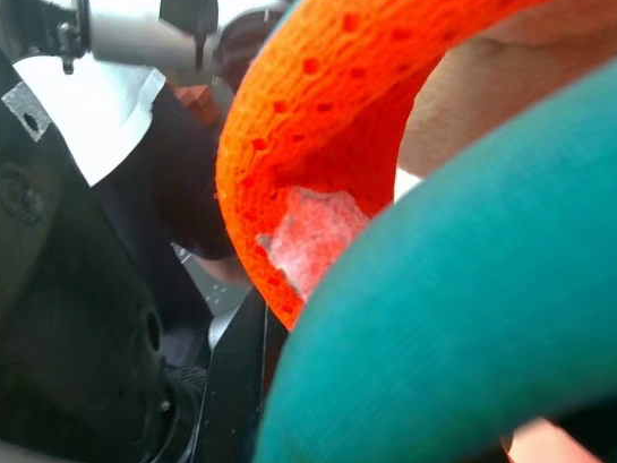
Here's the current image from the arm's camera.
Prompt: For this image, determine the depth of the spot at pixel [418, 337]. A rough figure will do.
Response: approx. 5 cm

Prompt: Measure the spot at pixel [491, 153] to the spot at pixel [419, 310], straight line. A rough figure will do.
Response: approx. 2 cm

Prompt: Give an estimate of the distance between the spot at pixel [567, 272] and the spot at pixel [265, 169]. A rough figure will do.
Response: approx. 4 cm

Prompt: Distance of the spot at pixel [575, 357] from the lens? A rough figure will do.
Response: approx. 5 cm

